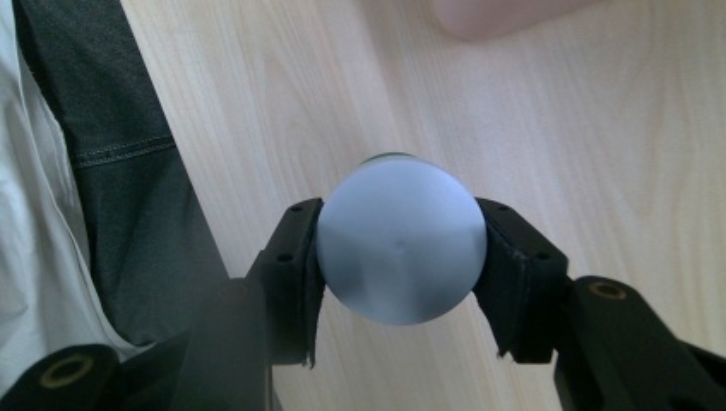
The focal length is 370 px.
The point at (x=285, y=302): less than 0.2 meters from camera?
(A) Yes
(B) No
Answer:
A
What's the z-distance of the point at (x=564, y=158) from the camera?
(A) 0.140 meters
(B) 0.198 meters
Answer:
B
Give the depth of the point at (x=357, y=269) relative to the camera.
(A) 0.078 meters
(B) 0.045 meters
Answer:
A
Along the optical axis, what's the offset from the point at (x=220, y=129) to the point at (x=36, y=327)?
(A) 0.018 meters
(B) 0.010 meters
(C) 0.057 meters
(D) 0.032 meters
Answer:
C
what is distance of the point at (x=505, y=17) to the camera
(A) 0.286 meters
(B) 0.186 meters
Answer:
B
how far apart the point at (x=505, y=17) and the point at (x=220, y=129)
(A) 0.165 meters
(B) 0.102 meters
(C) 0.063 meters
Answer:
A
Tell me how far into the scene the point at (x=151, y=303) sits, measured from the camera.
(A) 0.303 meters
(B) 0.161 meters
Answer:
A
